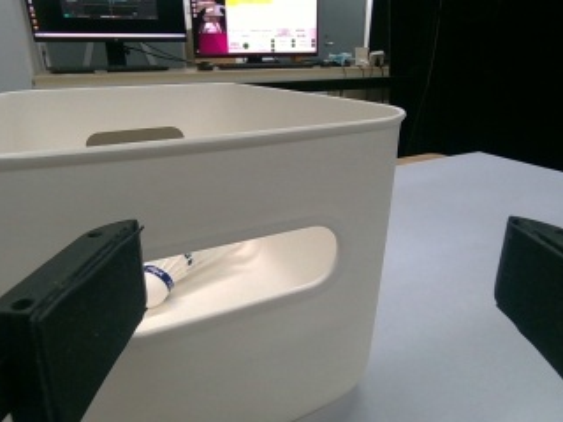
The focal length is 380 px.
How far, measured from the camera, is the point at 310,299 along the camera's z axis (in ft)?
0.519

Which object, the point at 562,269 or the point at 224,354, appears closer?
the point at 562,269

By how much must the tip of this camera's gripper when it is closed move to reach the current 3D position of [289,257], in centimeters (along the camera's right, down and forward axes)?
(-0.3, 2.9, 18.8)

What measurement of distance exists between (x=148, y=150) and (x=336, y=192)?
0.232 feet

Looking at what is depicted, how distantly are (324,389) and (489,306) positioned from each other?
160 millimetres

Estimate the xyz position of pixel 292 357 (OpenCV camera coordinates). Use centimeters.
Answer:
(0.5, 6.4, 16.5)

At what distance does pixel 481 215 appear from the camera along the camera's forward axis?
0.433 meters

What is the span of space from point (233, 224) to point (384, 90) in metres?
1.666

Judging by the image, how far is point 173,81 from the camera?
1378mm

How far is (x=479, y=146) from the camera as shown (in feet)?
4.141

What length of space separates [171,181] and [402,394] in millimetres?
173

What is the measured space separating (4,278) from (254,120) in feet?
0.761

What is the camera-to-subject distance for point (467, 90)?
1.272 meters

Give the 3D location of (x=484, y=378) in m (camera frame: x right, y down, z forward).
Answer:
(0.115, 0.095, 0.215)

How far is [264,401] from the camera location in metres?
0.167

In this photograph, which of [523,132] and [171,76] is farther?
[171,76]

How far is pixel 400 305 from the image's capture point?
0.921ft

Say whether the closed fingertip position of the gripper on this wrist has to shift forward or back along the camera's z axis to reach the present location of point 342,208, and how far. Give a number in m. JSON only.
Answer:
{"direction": "forward", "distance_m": 0.036}

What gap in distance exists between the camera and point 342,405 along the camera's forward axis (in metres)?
0.200

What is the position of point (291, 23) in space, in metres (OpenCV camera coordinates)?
(0.045, -0.880, 1.787)

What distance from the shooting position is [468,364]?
8.88 inches

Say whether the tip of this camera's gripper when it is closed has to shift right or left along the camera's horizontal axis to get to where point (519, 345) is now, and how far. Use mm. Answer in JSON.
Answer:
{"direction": "right", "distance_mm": 141}

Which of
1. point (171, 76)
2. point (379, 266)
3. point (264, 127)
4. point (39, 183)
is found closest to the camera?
point (39, 183)

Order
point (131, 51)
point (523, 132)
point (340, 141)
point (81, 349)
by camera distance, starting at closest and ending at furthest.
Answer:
1. point (81, 349)
2. point (340, 141)
3. point (523, 132)
4. point (131, 51)

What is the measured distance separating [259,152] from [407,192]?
0.423m

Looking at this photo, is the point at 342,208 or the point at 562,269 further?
the point at 342,208

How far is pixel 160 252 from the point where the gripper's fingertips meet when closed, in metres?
0.048
